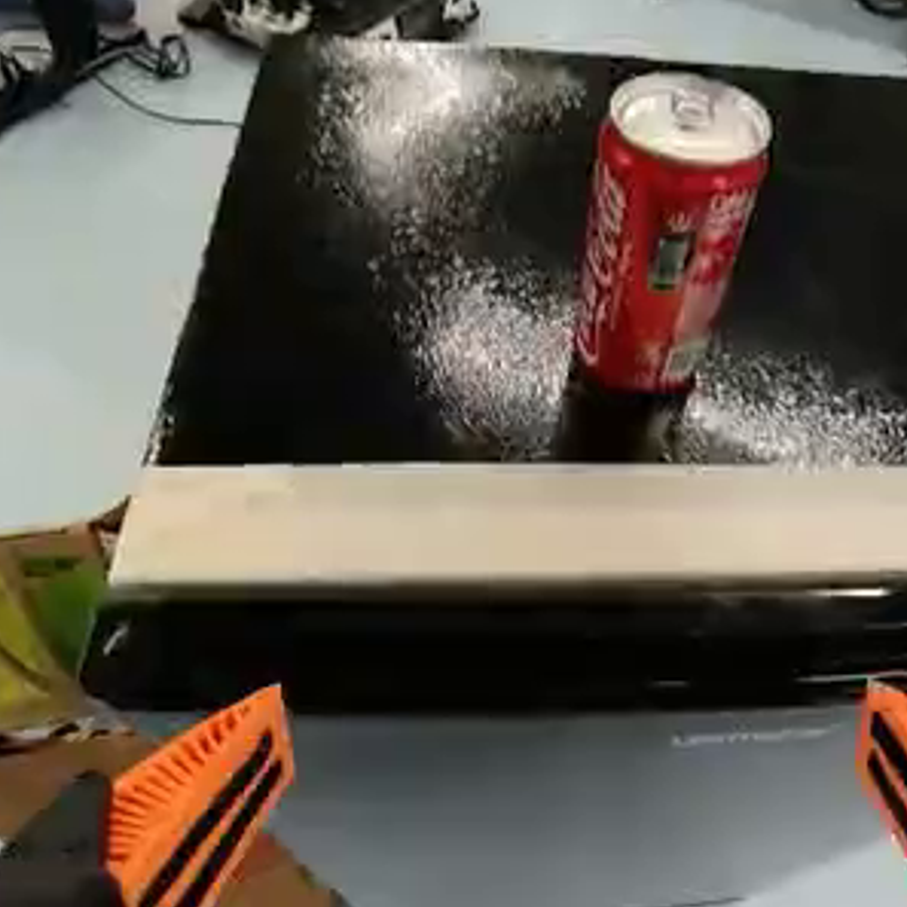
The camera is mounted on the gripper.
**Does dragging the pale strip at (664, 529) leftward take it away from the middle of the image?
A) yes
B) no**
B) no

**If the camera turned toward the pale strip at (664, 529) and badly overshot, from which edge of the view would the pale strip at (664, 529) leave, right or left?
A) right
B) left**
B) left

